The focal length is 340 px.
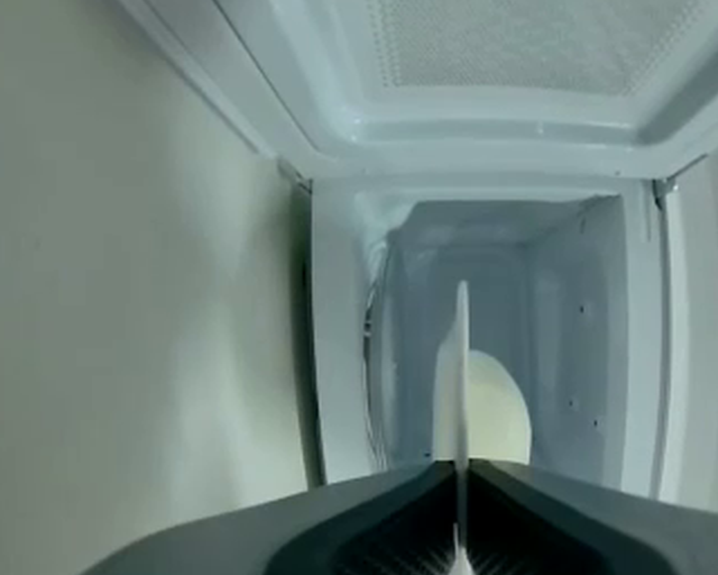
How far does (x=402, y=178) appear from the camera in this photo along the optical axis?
0.20 meters

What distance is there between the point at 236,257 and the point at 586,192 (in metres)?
0.21

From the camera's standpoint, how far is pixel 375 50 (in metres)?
0.11

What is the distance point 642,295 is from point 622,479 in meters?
0.13

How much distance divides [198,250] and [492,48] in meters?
0.14

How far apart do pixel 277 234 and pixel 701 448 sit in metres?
0.80

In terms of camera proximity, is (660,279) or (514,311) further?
(514,311)

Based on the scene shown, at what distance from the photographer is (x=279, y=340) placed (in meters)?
0.21

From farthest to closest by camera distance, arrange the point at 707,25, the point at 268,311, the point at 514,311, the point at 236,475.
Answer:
1. the point at 514,311
2. the point at 268,311
3. the point at 236,475
4. the point at 707,25

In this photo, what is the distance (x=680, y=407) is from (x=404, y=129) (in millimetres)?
255

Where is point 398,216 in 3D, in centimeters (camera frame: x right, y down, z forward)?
(3.3, -6.2, 29.5)

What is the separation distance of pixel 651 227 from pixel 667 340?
80 millimetres

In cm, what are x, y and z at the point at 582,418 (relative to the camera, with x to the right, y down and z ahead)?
(22.0, 13.8, 27.9)

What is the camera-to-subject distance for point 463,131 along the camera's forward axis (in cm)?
14.9

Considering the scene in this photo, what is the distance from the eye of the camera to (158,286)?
12.2 cm

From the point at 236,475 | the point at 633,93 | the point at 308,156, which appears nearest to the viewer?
the point at 633,93

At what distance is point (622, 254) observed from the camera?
178 mm

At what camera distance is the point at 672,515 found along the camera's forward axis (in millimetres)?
43

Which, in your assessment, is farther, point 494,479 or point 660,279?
point 660,279

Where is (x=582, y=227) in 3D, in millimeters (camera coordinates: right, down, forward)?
(184, -53, 241)

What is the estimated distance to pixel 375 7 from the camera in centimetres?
9.5

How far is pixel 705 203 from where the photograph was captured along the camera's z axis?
422 millimetres

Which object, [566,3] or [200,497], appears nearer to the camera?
[566,3]
